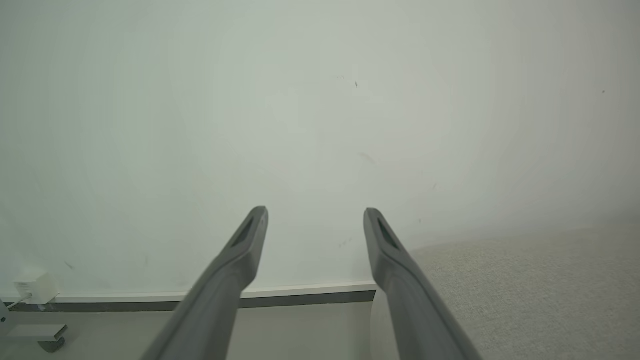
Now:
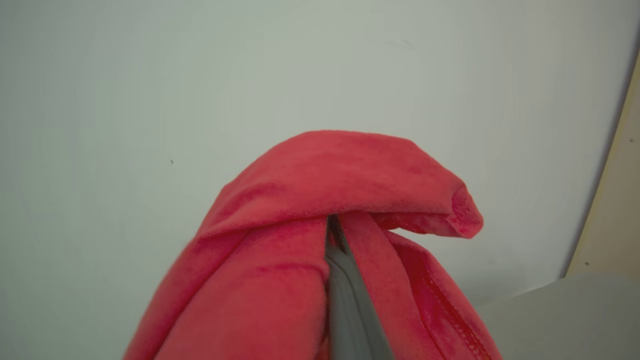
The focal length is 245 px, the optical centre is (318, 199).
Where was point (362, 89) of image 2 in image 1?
out of view
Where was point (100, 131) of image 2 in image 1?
[289, 66]
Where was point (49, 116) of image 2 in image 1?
[256, 58]
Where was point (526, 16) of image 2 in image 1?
out of view
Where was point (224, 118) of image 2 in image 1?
[375, 41]
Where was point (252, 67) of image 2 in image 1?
out of view
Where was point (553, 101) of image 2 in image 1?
out of view
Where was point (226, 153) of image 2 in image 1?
[377, 73]
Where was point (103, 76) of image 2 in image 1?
[290, 21]
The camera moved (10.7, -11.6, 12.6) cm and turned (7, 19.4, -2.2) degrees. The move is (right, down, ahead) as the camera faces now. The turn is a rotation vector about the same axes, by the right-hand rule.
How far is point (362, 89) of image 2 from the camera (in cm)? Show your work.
In image 1: out of view, so can't triangulate
Estimated depth ≈ 43.9 cm
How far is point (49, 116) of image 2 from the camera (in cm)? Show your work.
In image 1: (256, 58)
Lens distortion: too large to triangulate
Estimated depth ≈ 33.0 cm
